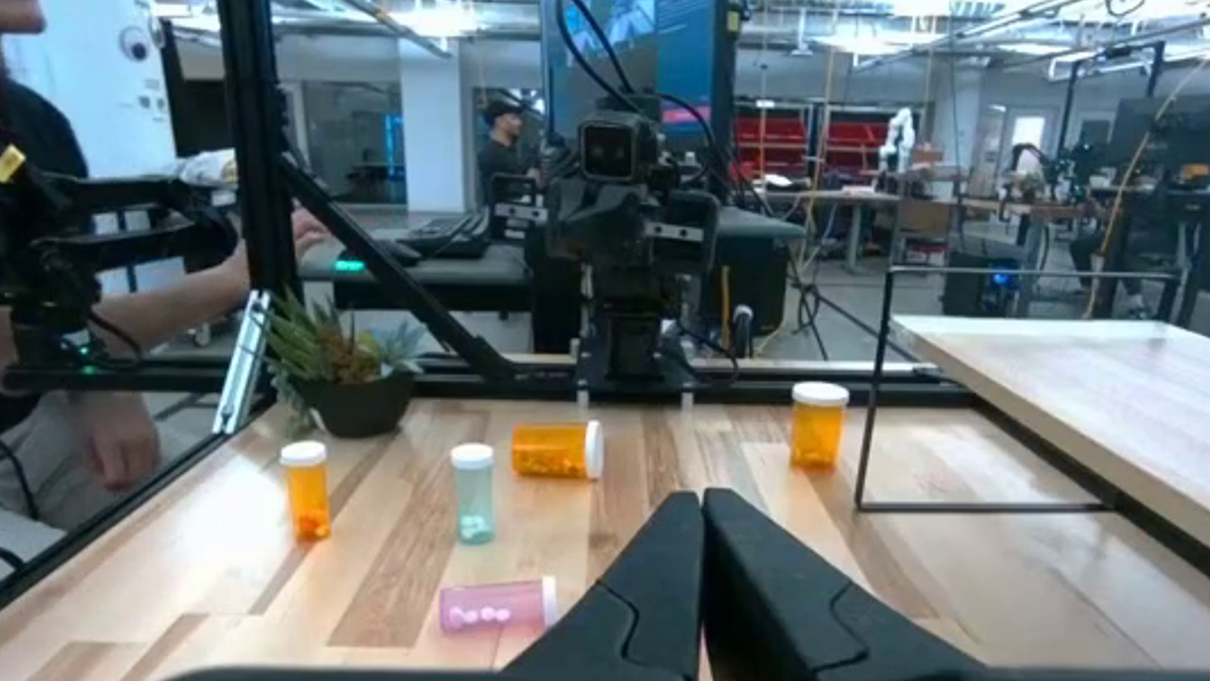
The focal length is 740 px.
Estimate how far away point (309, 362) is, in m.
0.660
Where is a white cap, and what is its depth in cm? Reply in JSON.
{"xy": [832, 393], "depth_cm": 65.5}
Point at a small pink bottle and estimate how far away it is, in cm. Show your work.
Location: (509, 604)
Edge pixels: (438, 608), (556, 602)
Size in the image = sqrt((556 - 438)**2 + (608 - 602)**2) = 118 px
Physical size ~ 6.8 cm
Distance from the camera = focal length * physical size / size in the image = 740 * 6.8 / 118 = 42.6 cm
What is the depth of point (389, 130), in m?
3.806
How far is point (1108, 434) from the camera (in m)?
0.321
